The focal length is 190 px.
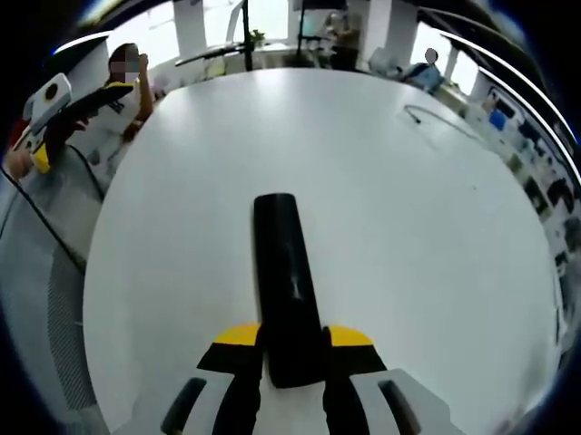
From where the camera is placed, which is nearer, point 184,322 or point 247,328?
point 247,328

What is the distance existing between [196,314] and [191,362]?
0.04 m

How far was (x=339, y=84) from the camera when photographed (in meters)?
0.42

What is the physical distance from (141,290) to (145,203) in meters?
0.11

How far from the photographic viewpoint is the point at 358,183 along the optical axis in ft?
0.65

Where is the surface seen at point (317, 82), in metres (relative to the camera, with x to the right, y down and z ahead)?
(0.070, -0.428, 0.419)

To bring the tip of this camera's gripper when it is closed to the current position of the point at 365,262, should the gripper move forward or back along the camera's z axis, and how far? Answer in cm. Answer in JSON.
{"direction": "forward", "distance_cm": 2.3}

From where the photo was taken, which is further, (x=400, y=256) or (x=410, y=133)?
(x=410, y=133)

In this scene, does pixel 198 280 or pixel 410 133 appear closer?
pixel 198 280

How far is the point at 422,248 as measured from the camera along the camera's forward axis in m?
0.16

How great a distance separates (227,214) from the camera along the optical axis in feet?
0.56

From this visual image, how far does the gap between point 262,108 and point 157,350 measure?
380 mm

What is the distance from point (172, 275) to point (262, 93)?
407 millimetres

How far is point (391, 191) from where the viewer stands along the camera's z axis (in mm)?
195

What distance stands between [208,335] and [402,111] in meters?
0.57

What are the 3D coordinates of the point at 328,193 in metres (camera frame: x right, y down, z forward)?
(0.036, -0.039, 0.188)

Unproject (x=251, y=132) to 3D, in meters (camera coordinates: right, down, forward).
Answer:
(-0.059, -0.144, 0.247)

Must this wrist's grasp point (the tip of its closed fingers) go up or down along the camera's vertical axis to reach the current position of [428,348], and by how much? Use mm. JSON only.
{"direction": "down", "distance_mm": 44}

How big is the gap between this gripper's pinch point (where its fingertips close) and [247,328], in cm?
4.8

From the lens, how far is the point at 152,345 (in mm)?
105

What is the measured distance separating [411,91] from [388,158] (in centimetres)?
70.3

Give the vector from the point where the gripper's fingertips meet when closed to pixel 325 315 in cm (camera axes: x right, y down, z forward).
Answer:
(1.3, 0.6, 0.1)

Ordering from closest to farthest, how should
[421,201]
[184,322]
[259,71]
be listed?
[184,322] < [421,201] < [259,71]

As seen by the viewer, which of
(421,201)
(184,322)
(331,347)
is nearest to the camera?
(331,347)

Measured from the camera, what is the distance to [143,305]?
122 mm

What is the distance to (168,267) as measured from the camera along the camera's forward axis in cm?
14.2

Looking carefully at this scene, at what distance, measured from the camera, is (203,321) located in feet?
0.40
